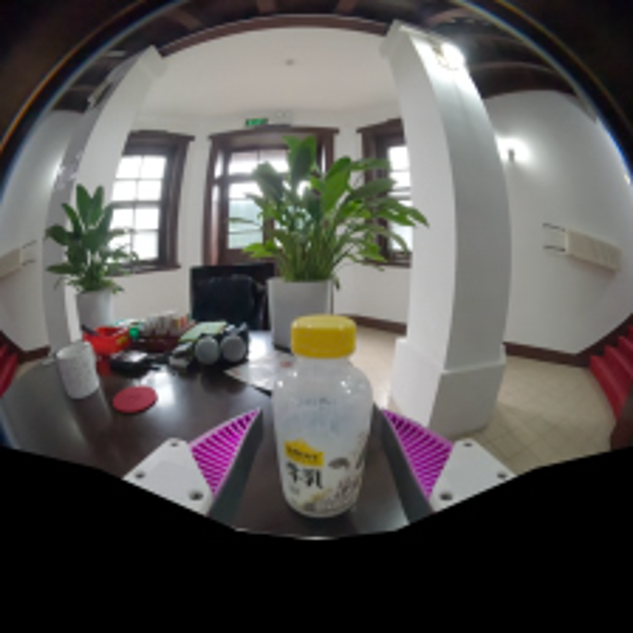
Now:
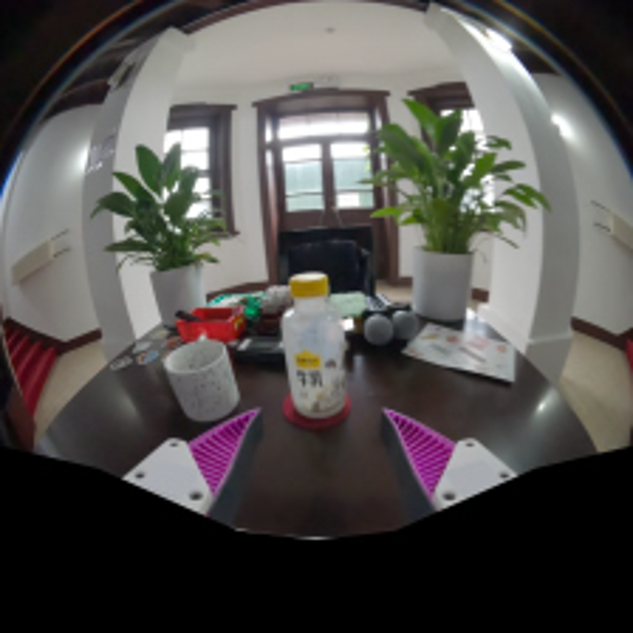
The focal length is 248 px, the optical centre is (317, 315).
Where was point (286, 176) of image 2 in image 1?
[230, 212]
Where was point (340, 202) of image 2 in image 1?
hidden
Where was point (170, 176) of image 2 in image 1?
[94, 214]
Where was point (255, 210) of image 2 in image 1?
[197, 244]
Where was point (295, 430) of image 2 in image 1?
[113, 411]
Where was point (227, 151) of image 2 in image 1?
[179, 183]
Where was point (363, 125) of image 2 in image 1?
hidden
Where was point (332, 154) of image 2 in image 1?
hidden
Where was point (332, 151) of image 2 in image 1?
hidden
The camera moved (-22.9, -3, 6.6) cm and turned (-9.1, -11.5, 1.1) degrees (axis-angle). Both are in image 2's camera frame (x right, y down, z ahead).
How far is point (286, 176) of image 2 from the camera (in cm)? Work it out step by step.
Same point in image 1: (230, 212)
Lens distortion: too large to triangulate
Depth: about 326.4 cm
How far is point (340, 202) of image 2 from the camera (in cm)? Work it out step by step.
Same point in image 1: hidden, so can't triangulate
Depth: about 334.7 cm
